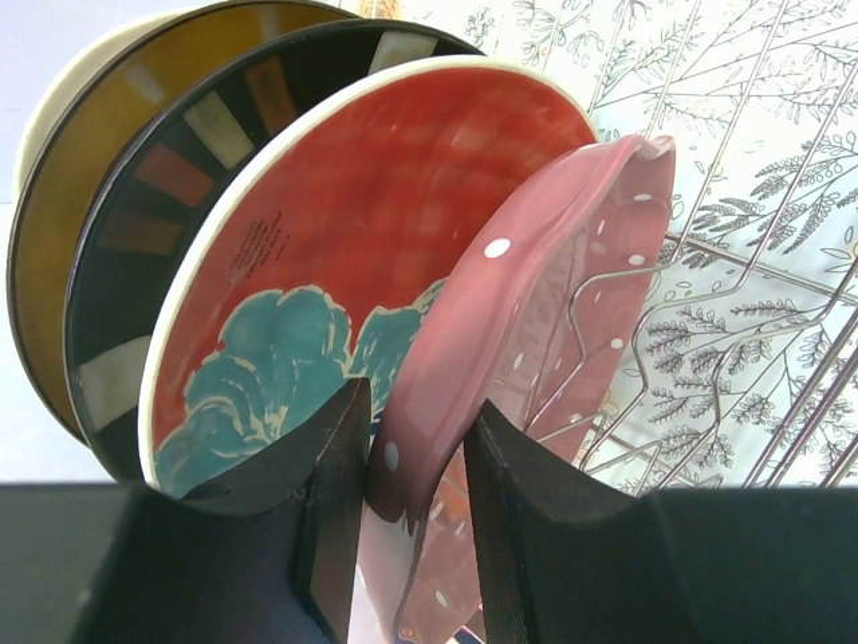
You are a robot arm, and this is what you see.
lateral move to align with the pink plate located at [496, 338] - right by 18 millimeters
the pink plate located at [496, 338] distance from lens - 114 millimeters
